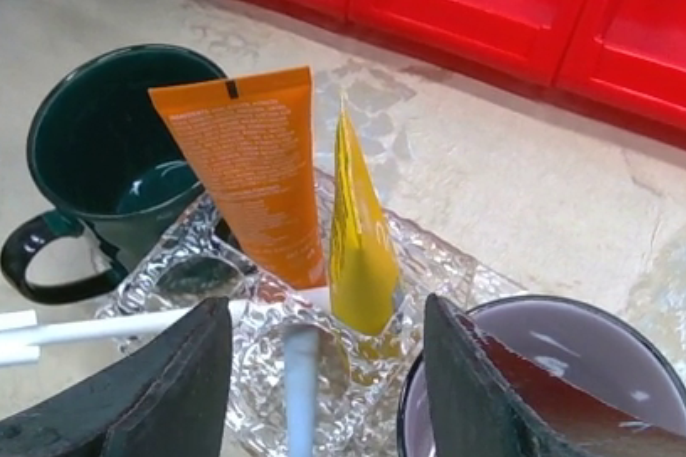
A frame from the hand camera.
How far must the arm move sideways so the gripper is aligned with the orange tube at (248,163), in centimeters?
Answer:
2.5 left
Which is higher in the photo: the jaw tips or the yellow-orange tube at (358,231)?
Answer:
the yellow-orange tube at (358,231)
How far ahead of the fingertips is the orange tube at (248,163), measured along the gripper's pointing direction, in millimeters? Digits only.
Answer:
69
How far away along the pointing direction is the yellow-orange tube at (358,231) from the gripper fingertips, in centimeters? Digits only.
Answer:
2.7
